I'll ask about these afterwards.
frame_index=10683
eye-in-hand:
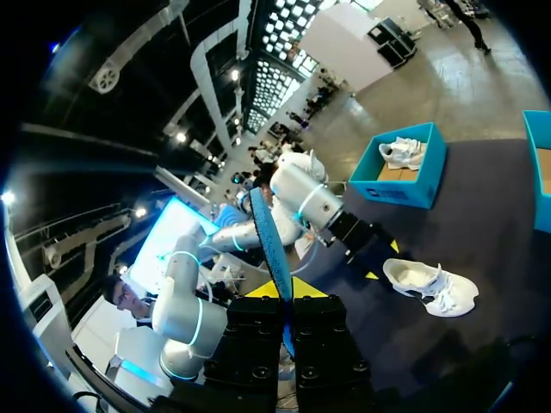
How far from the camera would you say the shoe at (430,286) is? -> It's about 27 centimeters away.
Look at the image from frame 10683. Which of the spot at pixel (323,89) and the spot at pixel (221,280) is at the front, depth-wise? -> the spot at pixel (221,280)
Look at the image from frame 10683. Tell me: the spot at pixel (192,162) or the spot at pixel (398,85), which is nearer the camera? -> Going with the spot at pixel (398,85).
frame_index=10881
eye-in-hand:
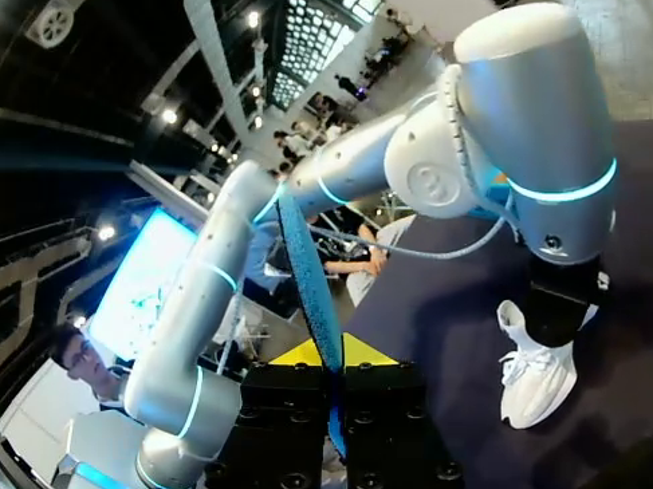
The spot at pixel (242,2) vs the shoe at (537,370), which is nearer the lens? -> Looks like the shoe at (537,370).
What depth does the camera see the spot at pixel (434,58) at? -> Close to 450 centimeters.
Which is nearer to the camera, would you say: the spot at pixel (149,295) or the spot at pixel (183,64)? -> I'd say the spot at pixel (149,295).
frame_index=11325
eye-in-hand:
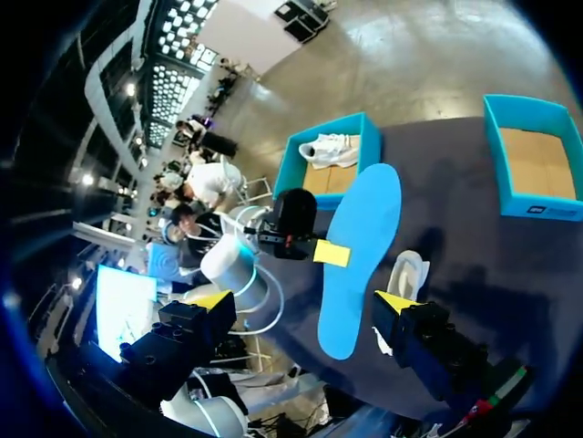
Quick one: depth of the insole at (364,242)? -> Approximately 20 centimeters.
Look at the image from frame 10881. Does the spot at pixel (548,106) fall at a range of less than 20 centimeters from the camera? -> yes
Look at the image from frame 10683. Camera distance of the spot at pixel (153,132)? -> About 414 centimeters from the camera.
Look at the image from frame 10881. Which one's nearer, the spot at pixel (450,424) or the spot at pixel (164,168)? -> Closer: the spot at pixel (450,424)
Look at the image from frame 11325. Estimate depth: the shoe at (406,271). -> I'd say 45 centimeters.
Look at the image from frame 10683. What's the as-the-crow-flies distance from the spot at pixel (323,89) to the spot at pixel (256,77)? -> 286 centimeters
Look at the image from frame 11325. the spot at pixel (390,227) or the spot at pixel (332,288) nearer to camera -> The spot at pixel (390,227) is closer to the camera.
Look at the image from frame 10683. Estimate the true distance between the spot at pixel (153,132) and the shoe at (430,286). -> It's about 653 centimeters.
